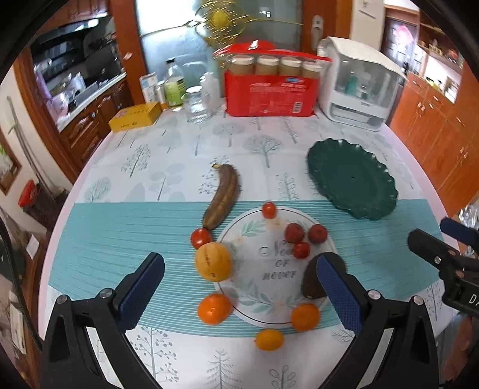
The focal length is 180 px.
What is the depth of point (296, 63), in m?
0.38
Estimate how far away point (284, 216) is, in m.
0.32
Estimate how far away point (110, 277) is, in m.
0.25
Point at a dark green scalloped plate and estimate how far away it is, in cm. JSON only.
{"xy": [348, 174], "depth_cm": 36.7}
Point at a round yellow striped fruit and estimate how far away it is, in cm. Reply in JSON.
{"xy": [213, 262], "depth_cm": 22.1}
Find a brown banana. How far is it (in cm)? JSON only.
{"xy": [223, 200], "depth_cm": 30.1}
